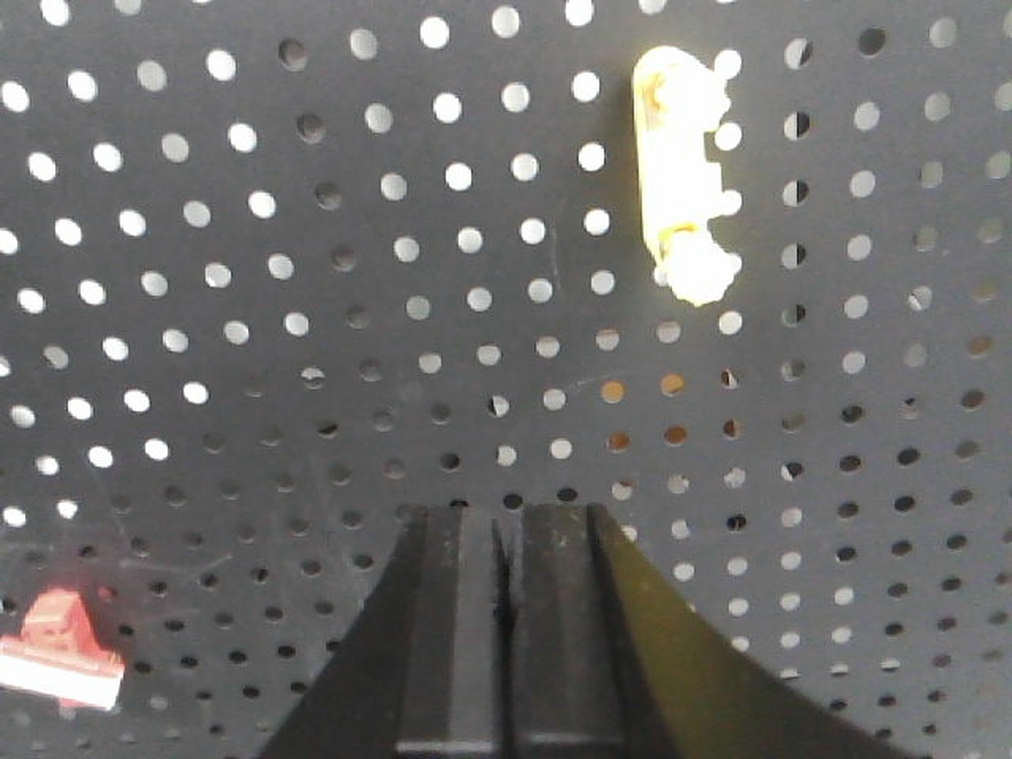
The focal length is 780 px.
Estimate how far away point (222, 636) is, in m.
0.250
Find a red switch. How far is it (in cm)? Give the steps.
Pixel: (62, 652)
Edges: (19, 632), (124, 665)
Size in pixels = √((124 - 19)² + (665 - 632)²) = 110 px
Actual size ≈ 3.2 cm
Depth = focal length × actual size / size in pixels = 780 × 3.2 / 110 = 22.7 cm
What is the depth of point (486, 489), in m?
0.224
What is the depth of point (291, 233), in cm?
19.4
